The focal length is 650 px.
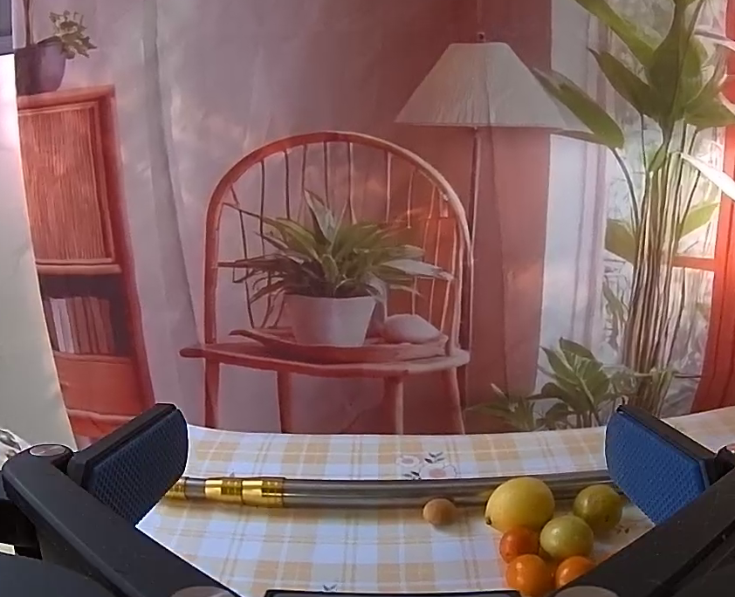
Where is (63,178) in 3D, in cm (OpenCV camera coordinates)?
(-49.8, -18.8, 97.2)

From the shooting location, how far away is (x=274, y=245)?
3.223ft

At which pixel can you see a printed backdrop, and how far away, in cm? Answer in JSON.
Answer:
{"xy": [372, 59], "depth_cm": 86.8}

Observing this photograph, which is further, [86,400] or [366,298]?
[86,400]

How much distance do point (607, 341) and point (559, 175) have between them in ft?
0.92

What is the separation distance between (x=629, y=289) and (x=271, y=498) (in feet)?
2.08

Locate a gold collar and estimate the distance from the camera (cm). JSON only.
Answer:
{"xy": [372, 489], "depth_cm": 61.0}

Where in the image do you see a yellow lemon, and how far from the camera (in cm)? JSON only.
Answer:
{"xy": [520, 502], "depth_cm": 54.7}

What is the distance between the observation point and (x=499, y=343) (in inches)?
39.91

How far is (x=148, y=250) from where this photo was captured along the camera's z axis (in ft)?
3.29

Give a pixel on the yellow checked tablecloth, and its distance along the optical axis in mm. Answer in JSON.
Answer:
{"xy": [319, 548], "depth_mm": 561}

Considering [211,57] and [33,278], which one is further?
[33,278]

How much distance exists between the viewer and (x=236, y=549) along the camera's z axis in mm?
560

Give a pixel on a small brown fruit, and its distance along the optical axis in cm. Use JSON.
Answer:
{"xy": [439, 511], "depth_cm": 58.3}

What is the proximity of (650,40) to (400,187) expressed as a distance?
42.7cm

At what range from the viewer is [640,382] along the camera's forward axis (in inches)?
39.24

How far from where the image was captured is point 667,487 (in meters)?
0.11

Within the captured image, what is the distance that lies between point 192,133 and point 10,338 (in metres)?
0.67

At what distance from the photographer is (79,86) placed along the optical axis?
918mm

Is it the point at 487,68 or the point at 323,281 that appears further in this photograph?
the point at 323,281

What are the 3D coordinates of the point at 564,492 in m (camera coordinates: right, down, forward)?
(0.188, 0.190, 0.595)

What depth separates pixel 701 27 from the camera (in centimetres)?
80.0
